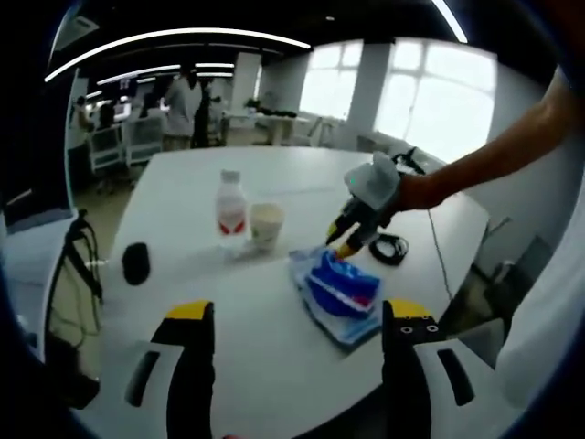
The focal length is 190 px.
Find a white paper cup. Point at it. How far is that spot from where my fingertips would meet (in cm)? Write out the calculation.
Where the fingertips would meet: at (295, 294), depth ≈ 12.4 cm
White paper cup: at (267, 217), depth ≈ 36.3 cm
Ahead = object depth − fingertip depth = 36.3 − 12.4 = 23.9 cm
Right of the fingertips ≈ -5.7 cm
Down from the fingertips ≈ -5.4 cm
Distance = √(ahead² + right² + down²) = √(23.9² + (-5.7)² + (-5.4)²) = 25.2 cm
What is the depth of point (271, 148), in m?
1.079
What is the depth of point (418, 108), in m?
2.001
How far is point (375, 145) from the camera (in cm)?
227.5
